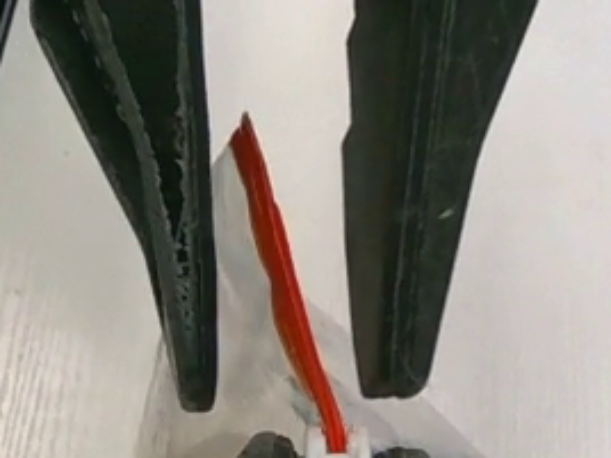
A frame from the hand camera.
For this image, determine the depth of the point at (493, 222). 45.1cm
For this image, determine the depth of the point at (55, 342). 40.4cm
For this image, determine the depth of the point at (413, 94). 13.5cm
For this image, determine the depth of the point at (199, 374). 14.2cm
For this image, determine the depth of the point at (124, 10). 12.5cm
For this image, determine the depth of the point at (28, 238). 42.5cm
